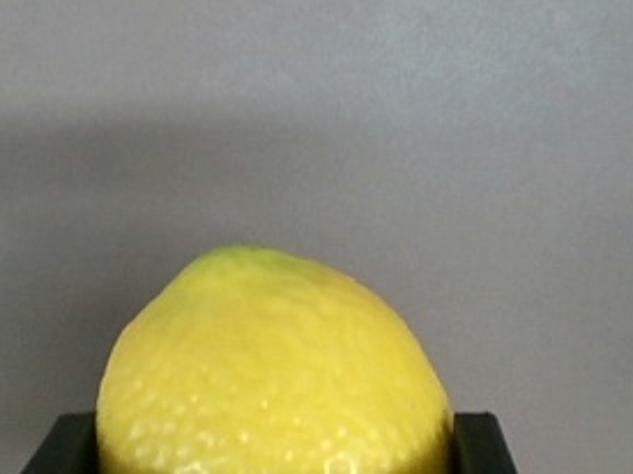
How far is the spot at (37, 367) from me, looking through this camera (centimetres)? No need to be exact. 34
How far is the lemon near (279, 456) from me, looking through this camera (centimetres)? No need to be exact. 14
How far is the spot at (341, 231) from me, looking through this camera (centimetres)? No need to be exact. 33
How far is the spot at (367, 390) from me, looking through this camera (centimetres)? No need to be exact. 15
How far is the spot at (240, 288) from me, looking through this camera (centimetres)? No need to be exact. 15
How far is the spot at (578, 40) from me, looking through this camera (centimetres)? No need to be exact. 32
